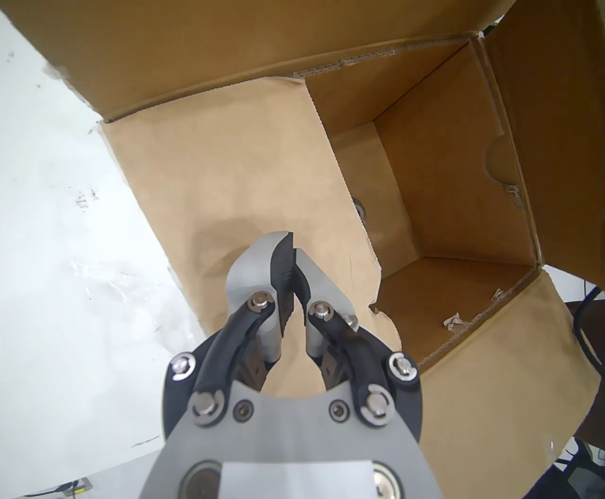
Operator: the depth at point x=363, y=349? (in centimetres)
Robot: 7.9 cm.
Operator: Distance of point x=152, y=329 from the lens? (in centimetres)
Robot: 26.4 cm.
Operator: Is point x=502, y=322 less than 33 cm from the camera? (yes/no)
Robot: Yes.
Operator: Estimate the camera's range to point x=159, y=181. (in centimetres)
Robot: 11.9 cm.
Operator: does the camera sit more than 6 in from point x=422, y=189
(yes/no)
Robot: Yes.
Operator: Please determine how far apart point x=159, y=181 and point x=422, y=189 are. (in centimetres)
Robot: 32.2 cm.
